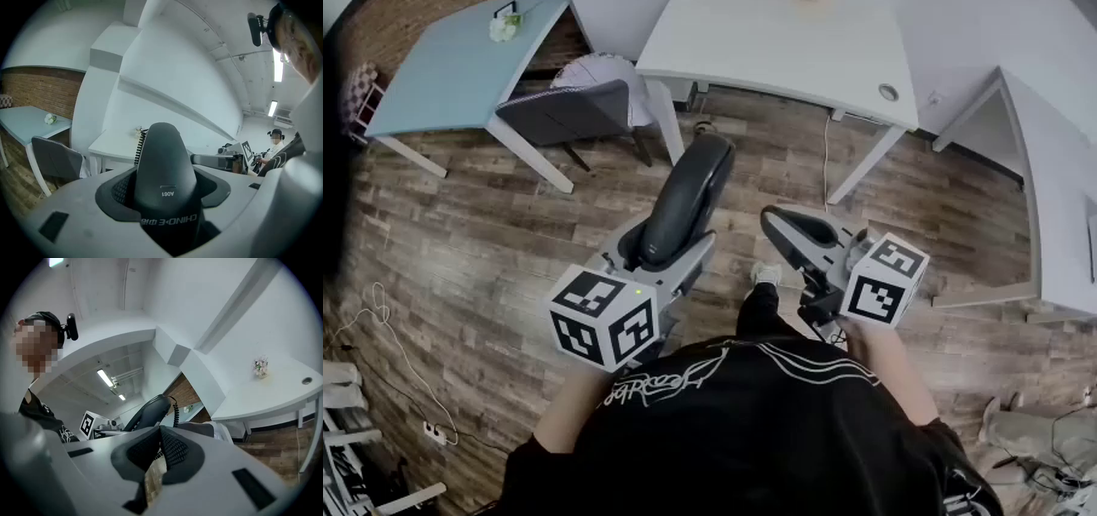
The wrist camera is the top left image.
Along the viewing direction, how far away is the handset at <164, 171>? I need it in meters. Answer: 0.082 meters.
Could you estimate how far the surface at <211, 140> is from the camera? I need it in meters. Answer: 2.037 meters.
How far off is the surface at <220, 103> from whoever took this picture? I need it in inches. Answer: 64.1 inches.
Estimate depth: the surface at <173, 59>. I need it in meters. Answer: 0.918 meters.
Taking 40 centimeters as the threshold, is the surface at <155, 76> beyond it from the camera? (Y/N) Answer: Y.
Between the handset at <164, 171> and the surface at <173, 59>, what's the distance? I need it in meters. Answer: 1.407 meters.
